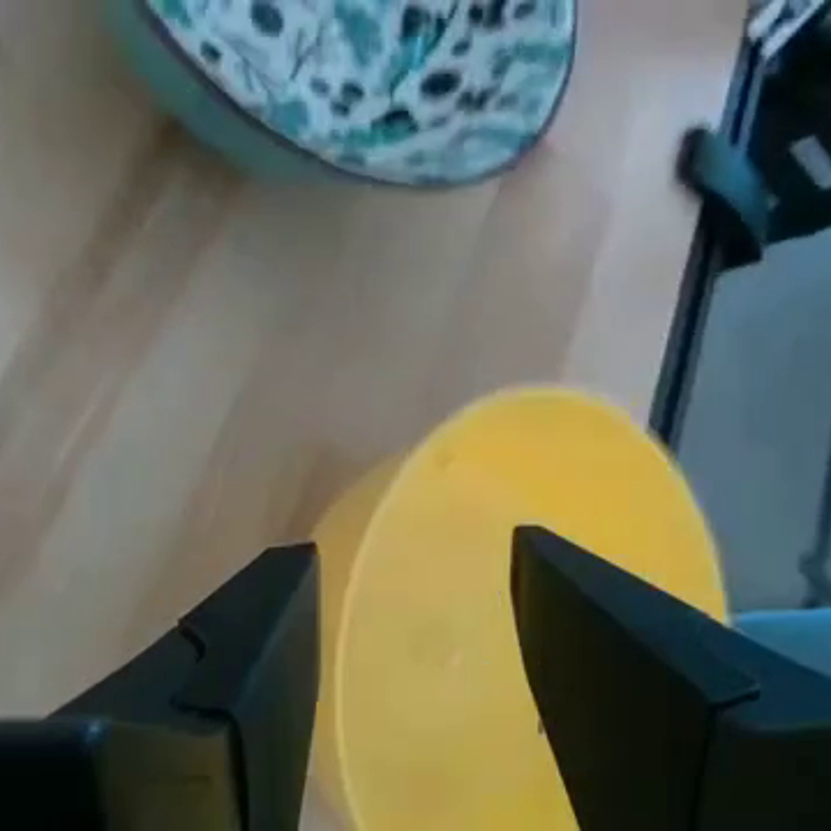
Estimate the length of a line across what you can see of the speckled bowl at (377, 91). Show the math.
Physical size ≈ 8.8 cm
Edge pixels: (158, 93), (562, 93)
Size in the image = 562 - 158 = 404 px
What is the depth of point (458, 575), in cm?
19.3
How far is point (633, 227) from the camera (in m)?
0.27
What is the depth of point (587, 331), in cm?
24.6
